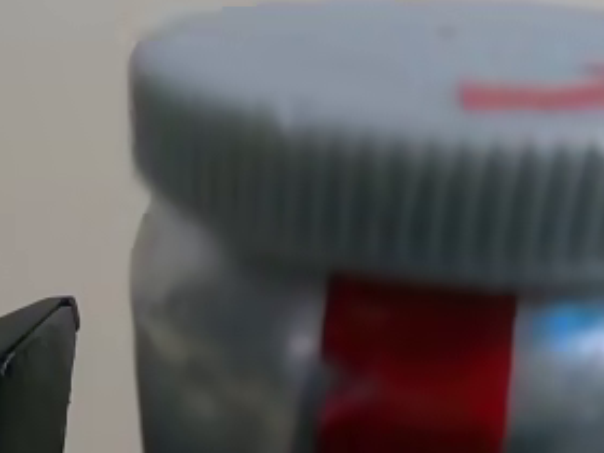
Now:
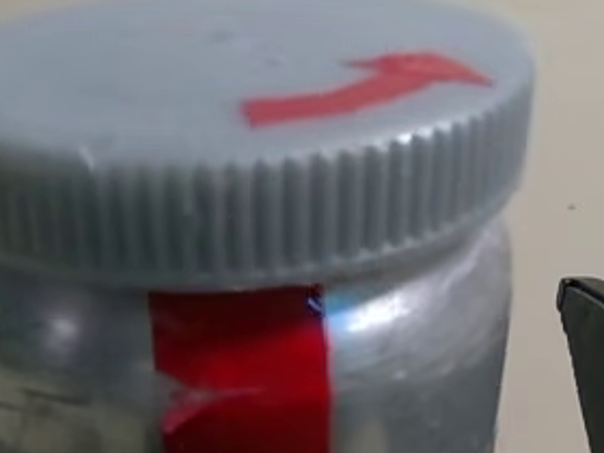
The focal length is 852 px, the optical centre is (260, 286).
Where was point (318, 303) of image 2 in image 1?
moved
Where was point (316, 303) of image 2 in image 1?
moved
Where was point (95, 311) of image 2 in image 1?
moved
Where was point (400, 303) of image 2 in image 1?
moved
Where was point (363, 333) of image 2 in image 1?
moved
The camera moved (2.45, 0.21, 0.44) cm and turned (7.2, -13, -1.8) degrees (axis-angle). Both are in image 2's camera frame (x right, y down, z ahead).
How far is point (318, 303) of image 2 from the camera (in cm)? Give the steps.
Match in image 1: it moved, so can't triangulate
Depth ≈ 7.2 cm
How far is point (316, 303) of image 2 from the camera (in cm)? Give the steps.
Match in image 1: it moved, so can't triangulate
Depth ≈ 7.2 cm
